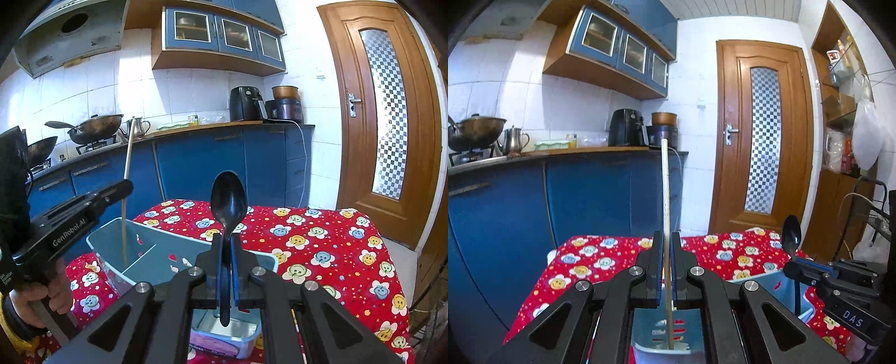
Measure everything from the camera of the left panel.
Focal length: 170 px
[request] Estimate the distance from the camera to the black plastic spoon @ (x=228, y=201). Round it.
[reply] Approx. 0.12 metres.
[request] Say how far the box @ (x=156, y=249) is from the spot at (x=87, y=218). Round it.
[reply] Approx. 0.09 metres.
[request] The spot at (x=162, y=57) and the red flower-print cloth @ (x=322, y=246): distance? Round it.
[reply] Approx. 1.20 metres.
